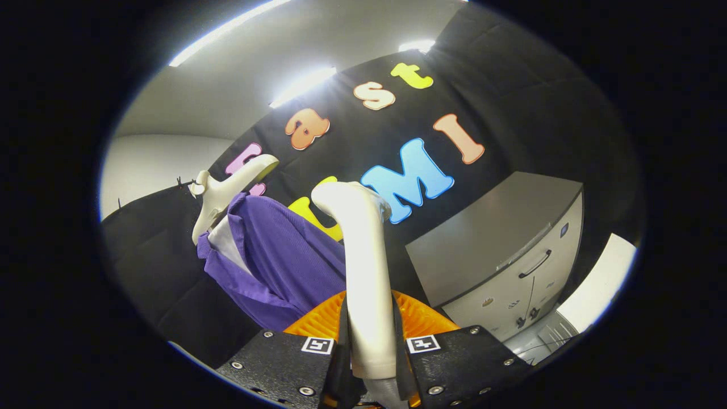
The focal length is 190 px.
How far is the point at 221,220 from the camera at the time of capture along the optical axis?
1.107ft

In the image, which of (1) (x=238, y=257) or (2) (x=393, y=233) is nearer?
(1) (x=238, y=257)

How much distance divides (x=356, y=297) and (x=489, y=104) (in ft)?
3.515

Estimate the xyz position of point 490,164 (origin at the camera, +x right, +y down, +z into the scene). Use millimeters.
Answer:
(614, -275, 772)

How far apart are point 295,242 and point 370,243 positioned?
233mm

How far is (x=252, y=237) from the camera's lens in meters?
0.301

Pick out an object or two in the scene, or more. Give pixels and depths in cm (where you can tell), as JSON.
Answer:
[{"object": "white hanger", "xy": [227, 190]}, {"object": "steamer", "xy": [363, 267], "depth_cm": 11.9}, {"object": "grey cabinet", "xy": [500, 244], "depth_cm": 33.8}, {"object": "purple garment", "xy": [278, 261], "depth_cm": 30.8}]

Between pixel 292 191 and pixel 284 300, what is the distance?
66.0 centimetres

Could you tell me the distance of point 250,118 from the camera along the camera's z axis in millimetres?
2657

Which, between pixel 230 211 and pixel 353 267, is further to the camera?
pixel 230 211

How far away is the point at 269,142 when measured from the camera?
821 millimetres

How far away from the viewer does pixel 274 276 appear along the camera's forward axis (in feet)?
1.038

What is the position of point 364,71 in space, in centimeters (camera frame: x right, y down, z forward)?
(-2.8, -92.5, 77.6)

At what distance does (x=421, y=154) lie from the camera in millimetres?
799

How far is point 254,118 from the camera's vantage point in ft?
8.985

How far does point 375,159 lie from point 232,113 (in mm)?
3156

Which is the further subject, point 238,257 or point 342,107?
point 342,107

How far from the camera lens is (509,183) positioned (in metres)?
0.510
